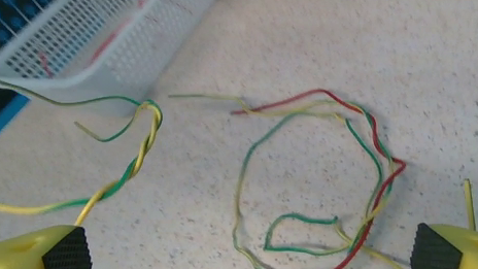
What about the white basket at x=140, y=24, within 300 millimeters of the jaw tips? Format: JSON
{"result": false}
